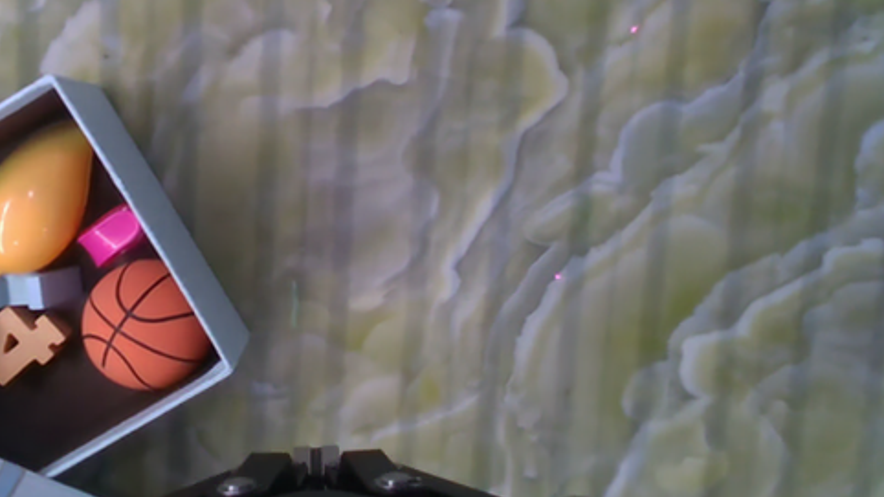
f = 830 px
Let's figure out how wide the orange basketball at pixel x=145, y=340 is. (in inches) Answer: roughly 1.9 inches
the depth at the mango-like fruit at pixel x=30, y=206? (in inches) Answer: Maybe 15.0 inches.
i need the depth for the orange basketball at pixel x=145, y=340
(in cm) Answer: That's 36.2 centimeters.
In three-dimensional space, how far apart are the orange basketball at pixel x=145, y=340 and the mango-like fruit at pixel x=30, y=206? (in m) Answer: Roughly 0.085 meters in a straight line.
